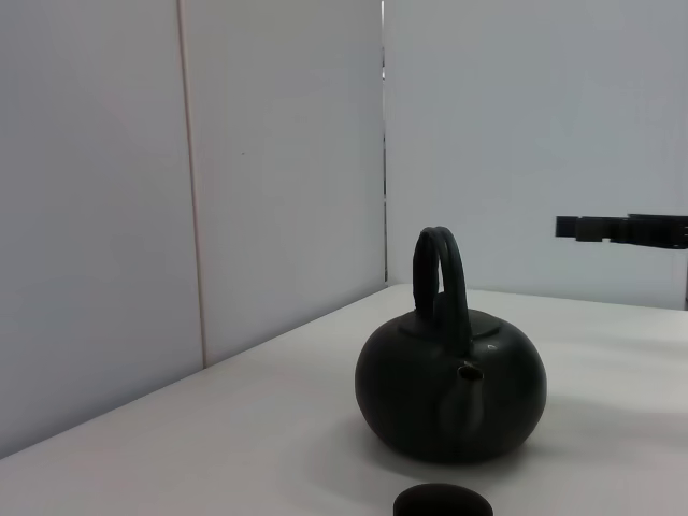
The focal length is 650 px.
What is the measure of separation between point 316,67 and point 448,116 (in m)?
0.21

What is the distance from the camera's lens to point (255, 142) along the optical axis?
0.68 metres

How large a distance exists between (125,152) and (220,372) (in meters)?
0.22

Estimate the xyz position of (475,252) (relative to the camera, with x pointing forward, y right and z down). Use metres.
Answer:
(0.893, 0.189, -0.012)

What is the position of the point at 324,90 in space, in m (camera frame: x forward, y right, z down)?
(0.778, -0.015, -0.202)

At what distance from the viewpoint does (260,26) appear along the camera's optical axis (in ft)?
2.19

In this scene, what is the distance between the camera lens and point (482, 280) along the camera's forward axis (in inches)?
35.36

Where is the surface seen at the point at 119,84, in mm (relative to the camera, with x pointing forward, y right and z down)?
(525, -172, -140)

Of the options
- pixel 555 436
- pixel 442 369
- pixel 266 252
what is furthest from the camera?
pixel 266 252

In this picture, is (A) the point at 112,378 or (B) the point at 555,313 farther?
(B) the point at 555,313

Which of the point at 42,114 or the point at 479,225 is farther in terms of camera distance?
the point at 479,225

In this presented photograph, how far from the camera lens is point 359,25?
84.0 cm

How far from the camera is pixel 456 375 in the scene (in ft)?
1.34

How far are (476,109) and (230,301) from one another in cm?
42.1

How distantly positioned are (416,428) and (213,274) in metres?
0.29

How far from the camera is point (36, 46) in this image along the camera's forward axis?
0.46 m

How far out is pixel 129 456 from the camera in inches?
18.22

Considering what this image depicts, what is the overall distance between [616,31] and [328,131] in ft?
1.15

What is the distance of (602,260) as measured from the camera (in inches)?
32.21

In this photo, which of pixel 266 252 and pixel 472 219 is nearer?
pixel 266 252

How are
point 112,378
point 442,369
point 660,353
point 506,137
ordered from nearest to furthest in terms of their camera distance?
point 442,369, point 112,378, point 660,353, point 506,137

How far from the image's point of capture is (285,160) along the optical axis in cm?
72.2

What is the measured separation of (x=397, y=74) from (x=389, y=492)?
2.095 ft
